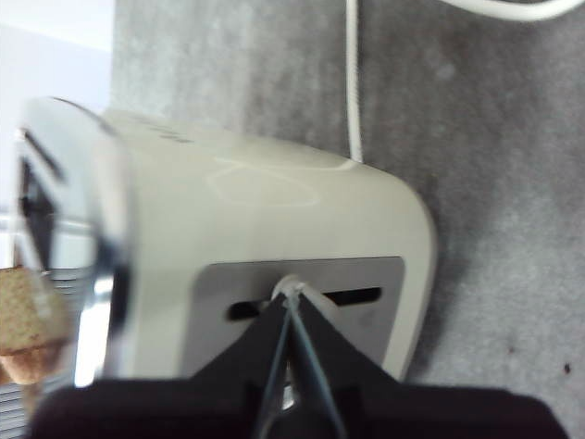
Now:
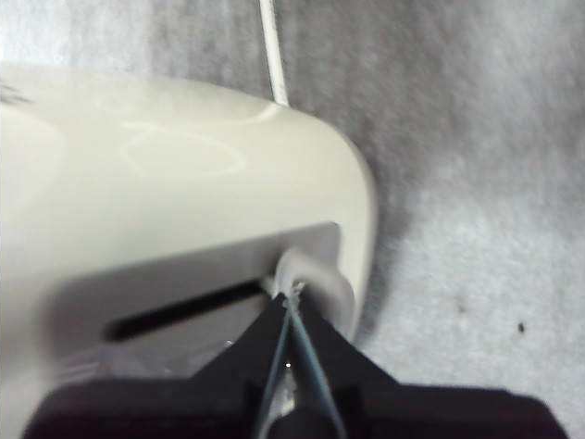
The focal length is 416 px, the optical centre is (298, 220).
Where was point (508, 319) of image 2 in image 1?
[555, 360]
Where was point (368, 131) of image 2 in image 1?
[433, 187]
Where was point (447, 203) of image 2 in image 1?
[501, 252]
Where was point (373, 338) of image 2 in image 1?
[425, 375]
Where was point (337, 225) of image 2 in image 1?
[403, 260]
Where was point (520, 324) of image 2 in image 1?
[566, 365]
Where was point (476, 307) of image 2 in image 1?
[525, 348]
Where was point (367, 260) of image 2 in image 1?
[426, 296]
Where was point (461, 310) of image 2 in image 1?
[511, 350]
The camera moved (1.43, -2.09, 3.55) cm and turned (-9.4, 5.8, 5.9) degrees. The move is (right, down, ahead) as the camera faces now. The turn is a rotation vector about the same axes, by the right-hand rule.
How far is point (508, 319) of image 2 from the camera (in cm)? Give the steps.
Match in image 1: (555, 360)
Lens distortion: small
With the camera's turn undone = (555, 360) rotated by (9.4, -5.8, -5.9) degrees = (501, 260)
Shift in y = 260 - 319 = -59 px
Pixels from centre = 260 - 220 = 40 px
Depth = (focal length * move down - pixels from centre * move ahead) / shift = (416 * (-2.09) - 40 * 3.55) / (-59) = (-869.44 - 142) / (-59) = -1011.44 / (-59) = 17.1 cm
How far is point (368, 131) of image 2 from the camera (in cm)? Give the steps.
Match in image 1: (433, 187)
Lens distortion: small
With the camera's turn undone = (433, 187) rotated by (9.4, -5.8, -5.9) degrees = (383, 107)
Shift in y = 107 - 131 = -24 px
Pixels from centre = 107 - 220 = -113 px
Depth = (focal length * move down - pixels from centre * move ahead) / shift = (416 * (-2.09) - (-113) * 3.55) / (-24) = (-869.44 - (-401.15)) / (-24) = -468.29 / (-24) = 19.5 cm
